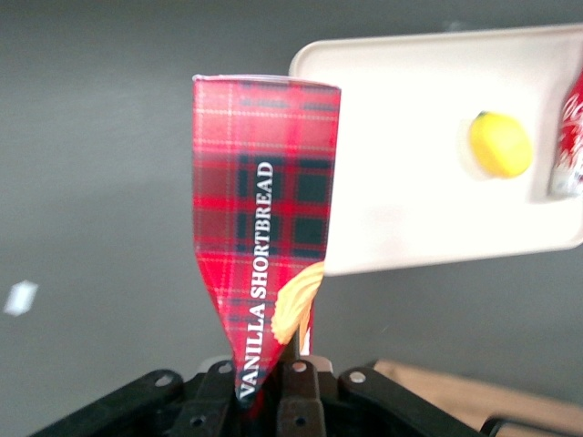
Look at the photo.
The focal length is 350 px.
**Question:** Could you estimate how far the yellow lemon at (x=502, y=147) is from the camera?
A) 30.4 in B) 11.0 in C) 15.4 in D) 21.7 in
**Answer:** C) 15.4 in

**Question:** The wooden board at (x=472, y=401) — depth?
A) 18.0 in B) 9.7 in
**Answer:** A) 18.0 in

